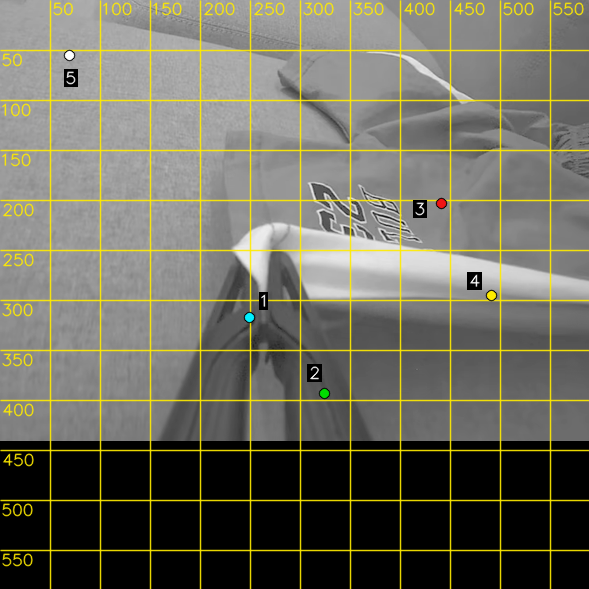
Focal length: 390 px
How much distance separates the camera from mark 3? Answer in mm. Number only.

232

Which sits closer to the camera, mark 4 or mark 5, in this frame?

mark 4

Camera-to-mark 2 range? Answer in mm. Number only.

64

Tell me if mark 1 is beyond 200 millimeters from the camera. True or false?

false

